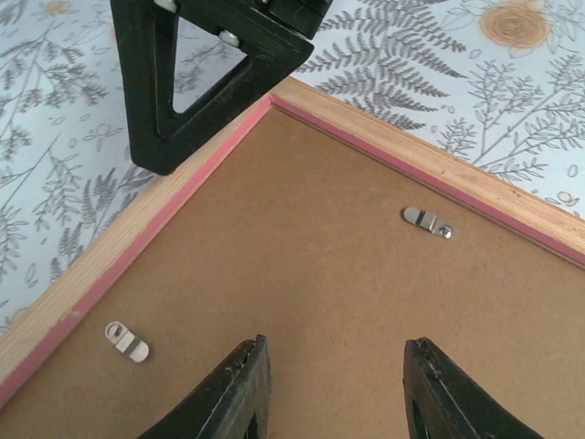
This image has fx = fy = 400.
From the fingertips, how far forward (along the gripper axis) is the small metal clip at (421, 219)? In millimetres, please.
89
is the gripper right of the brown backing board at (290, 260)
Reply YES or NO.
YES
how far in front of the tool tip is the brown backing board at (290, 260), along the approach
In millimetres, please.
78
